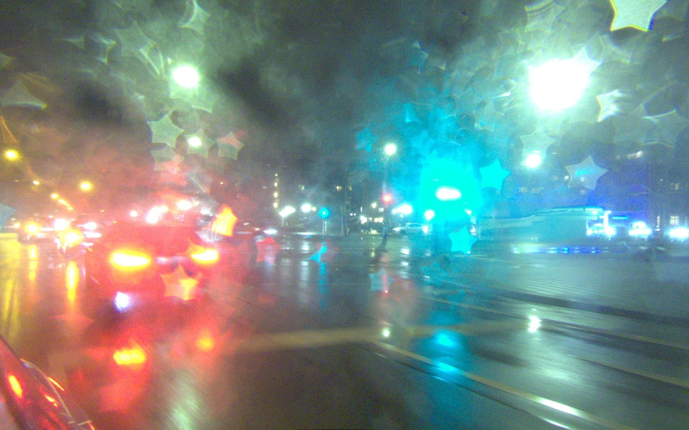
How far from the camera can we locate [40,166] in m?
69.8

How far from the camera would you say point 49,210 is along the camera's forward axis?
22155mm

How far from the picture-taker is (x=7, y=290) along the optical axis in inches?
295

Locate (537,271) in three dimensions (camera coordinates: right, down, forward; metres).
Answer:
(6.04, 1.71, 10.89)

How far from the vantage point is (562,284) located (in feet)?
27.4

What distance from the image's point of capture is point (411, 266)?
13555 millimetres

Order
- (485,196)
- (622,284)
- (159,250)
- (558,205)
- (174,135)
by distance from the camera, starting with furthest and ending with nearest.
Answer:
1. (558,205)
2. (174,135)
3. (485,196)
4. (622,284)
5. (159,250)

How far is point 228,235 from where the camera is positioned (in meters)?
22.5

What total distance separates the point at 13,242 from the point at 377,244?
74.3 ft

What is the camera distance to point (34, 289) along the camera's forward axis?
7618mm

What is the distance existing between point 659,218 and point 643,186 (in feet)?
23.9

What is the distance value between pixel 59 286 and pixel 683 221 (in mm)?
99959

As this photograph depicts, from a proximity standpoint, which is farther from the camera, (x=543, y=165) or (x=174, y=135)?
(x=543, y=165)

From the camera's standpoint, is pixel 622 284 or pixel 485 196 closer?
pixel 622 284

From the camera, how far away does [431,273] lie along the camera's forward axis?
1159 cm

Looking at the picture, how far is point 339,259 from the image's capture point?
48.5 feet

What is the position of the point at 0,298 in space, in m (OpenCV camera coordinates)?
(-6.43, 1.57, 6.79)

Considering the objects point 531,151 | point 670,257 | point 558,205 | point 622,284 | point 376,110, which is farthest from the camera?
point 531,151

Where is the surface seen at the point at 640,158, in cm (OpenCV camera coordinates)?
(6631, -1187, 7883)

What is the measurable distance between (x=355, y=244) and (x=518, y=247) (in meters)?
9.36

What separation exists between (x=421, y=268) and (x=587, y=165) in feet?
278

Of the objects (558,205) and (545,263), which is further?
(558,205)

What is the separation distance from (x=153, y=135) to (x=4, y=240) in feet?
79.2
